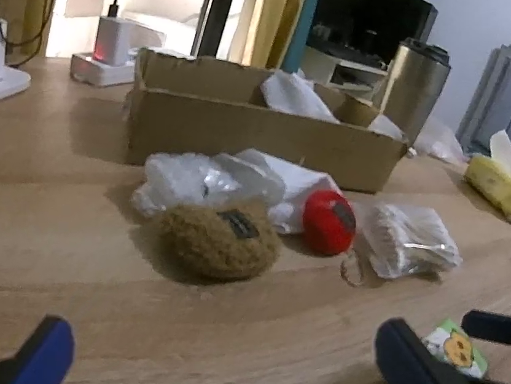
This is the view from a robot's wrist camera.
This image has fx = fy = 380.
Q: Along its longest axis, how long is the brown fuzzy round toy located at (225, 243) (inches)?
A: approx. 2.6 in
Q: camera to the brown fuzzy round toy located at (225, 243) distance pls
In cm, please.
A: approx. 20.4 cm
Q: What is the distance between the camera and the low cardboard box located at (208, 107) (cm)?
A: approx. 26.9 cm
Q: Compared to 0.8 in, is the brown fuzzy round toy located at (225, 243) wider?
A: yep
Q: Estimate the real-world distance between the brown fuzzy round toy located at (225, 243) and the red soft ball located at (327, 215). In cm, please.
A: approx. 9.1 cm
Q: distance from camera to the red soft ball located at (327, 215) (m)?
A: approx. 0.257 m
